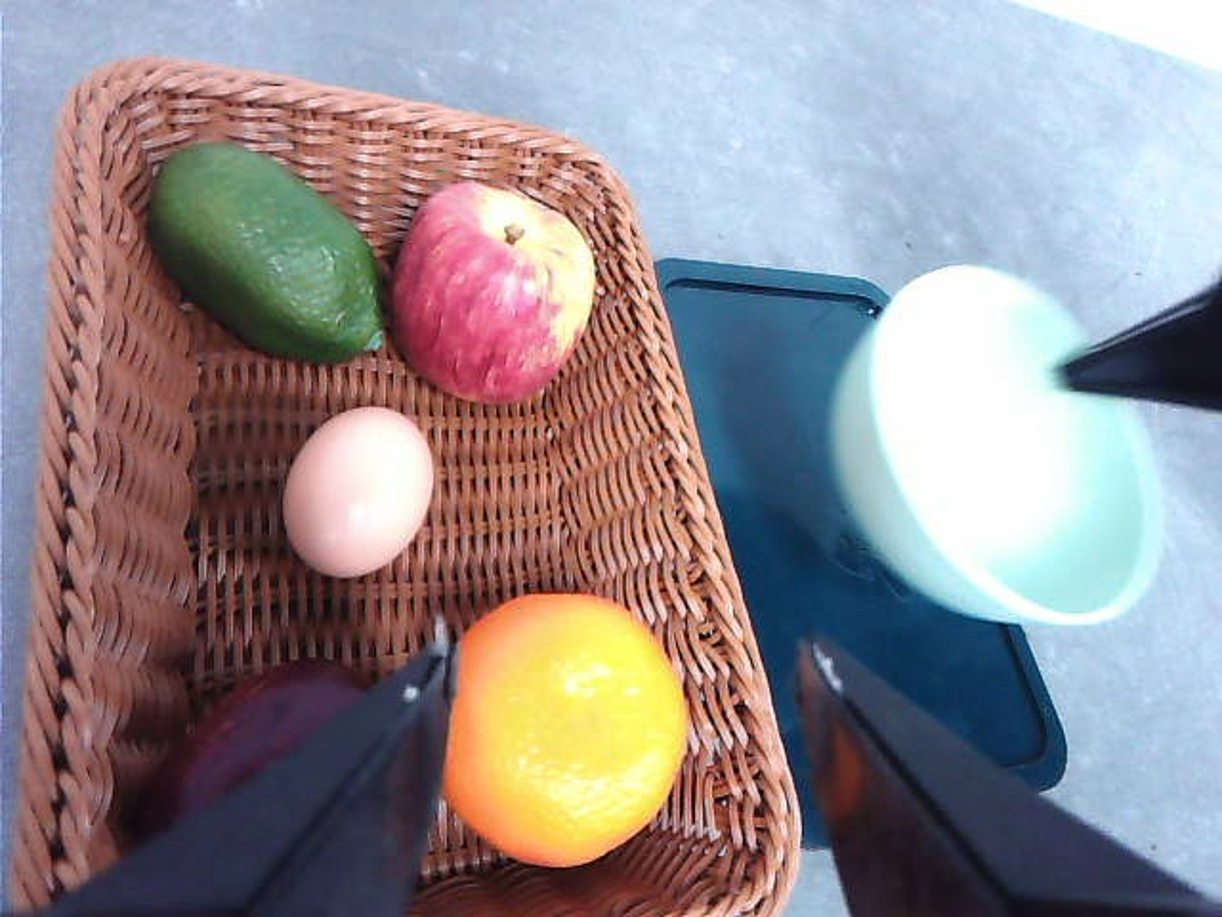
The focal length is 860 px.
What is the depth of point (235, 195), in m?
0.275
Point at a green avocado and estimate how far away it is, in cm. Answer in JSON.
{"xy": [252, 243], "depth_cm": 27.5}
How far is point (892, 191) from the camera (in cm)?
55.5
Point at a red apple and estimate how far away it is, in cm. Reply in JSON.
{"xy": [493, 272], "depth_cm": 28.7}
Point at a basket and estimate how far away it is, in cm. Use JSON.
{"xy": [172, 591], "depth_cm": 25.9}
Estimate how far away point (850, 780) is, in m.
0.104
